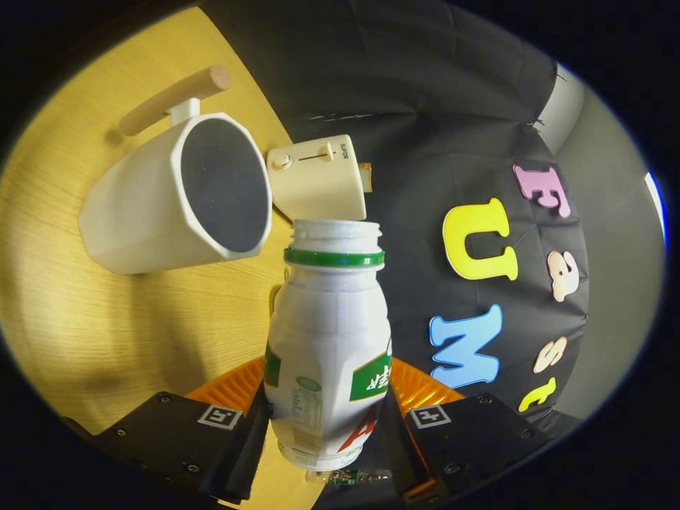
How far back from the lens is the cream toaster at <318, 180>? 38.2 cm
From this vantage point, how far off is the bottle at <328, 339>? 7.8 cm
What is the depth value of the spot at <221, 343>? 23.6 cm
